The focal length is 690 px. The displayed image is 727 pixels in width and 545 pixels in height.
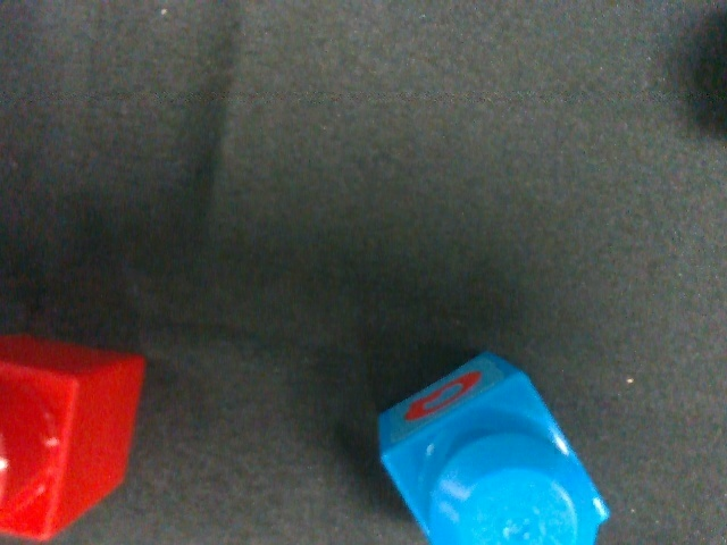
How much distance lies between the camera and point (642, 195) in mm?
163

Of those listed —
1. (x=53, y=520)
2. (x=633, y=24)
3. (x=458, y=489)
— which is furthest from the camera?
(x=633, y=24)

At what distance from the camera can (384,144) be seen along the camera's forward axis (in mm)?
165

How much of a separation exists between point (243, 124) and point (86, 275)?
5.2 centimetres

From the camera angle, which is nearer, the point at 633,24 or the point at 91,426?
the point at 91,426

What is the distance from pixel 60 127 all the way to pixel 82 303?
0.042 m

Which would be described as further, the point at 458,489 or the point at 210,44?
the point at 210,44

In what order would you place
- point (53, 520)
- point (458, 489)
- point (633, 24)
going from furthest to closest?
1. point (633, 24)
2. point (53, 520)
3. point (458, 489)

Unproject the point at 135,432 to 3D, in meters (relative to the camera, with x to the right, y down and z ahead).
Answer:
(-0.055, 0.038, 0.166)

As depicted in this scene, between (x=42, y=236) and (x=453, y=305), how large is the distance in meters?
0.099

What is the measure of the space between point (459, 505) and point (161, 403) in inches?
3.38

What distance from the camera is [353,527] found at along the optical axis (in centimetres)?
16.5

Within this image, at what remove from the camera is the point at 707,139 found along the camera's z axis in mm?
163

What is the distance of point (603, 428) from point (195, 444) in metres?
0.096

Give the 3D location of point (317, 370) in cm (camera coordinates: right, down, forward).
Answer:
(-1.1, 2.3, 16.5)

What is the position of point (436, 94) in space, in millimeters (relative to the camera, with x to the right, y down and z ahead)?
(17, -42, 164)

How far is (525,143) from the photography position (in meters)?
0.164

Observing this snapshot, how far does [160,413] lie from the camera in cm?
16.6

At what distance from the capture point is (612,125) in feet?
0.536

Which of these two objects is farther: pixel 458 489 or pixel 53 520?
pixel 53 520

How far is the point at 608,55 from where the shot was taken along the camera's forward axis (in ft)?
0.535

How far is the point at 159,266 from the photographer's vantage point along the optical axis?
166 millimetres
